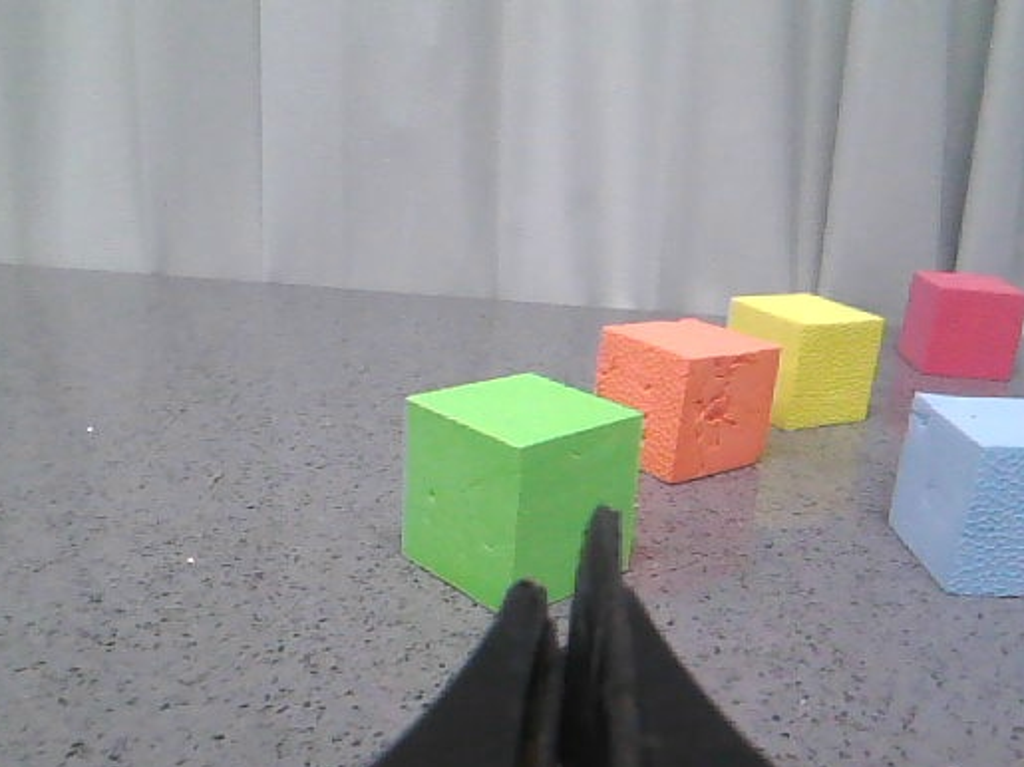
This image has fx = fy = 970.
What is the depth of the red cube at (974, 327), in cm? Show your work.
Physical size ≈ 7.7 cm
Edge pixels: (904, 313), (1019, 337)
Size in the image = √((1019 - 904)² + (337 - 313)²) = 117 px
Distance from the camera = focal length × physical size / size in the image = 970 × 7.7 / 117 = 63.8 cm
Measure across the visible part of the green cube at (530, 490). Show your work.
Physical size ≈ 8.1 cm
Edge pixels: (406, 486), (635, 494)
Size in the image = √((635 - 406)² + (494 - 486)²) = 229 px
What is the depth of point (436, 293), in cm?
78.6
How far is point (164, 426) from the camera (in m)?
0.463
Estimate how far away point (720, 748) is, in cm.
8.2
